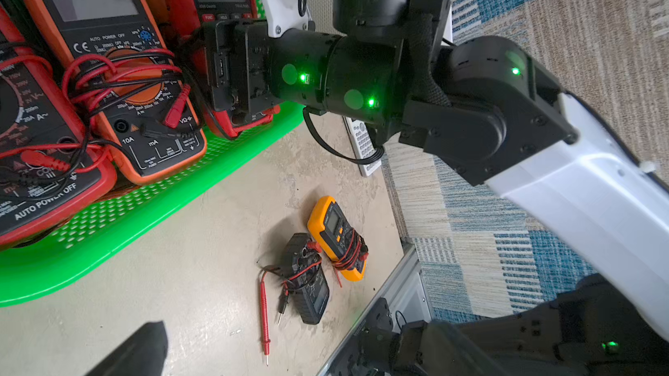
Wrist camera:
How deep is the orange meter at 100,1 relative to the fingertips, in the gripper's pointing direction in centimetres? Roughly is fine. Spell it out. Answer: eighteen centimetres
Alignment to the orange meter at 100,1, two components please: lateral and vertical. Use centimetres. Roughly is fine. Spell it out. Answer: fifteen centimetres to the left / eleven centimetres up
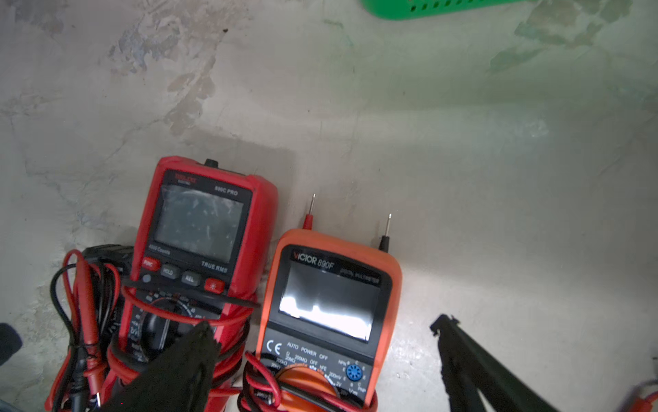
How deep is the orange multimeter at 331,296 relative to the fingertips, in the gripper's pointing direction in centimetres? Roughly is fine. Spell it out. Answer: four centimetres
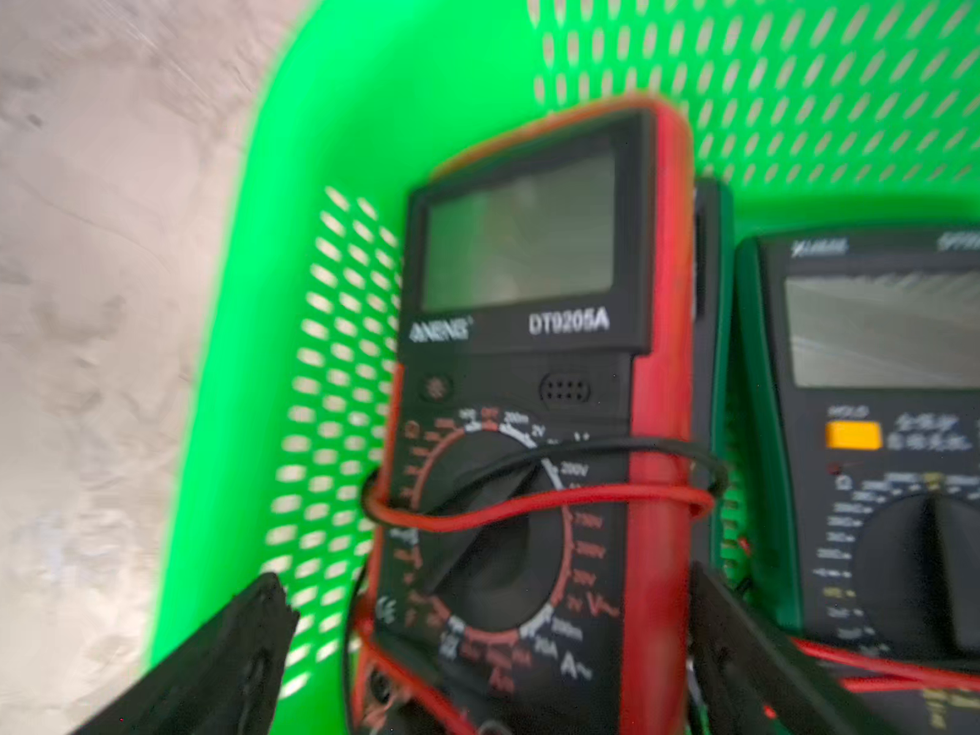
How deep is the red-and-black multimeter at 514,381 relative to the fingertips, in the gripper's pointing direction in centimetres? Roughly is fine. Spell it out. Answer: three centimetres
